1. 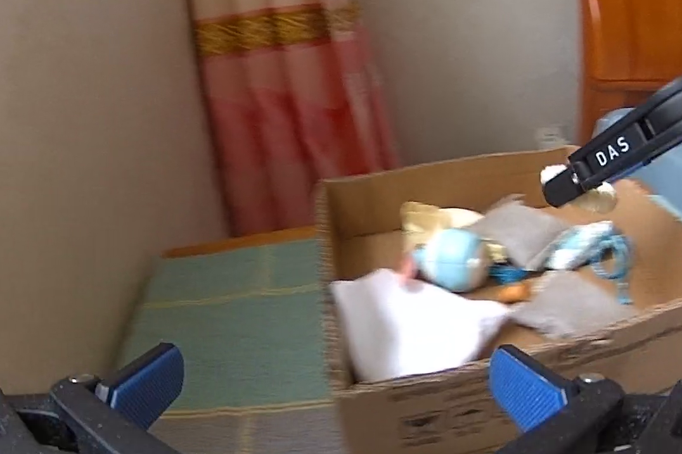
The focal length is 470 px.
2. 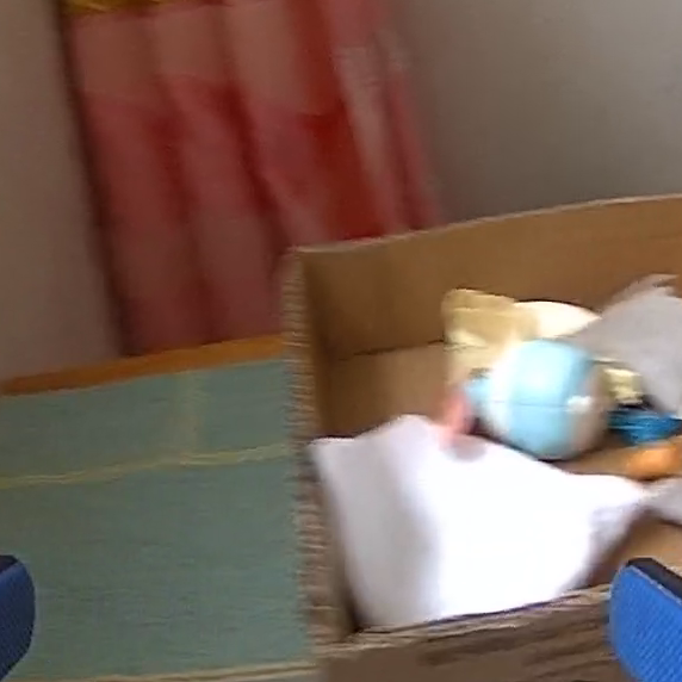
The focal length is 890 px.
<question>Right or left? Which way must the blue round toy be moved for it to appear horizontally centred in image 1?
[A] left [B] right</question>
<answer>A</answer>
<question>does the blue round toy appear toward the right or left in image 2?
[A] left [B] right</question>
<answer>B</answer>
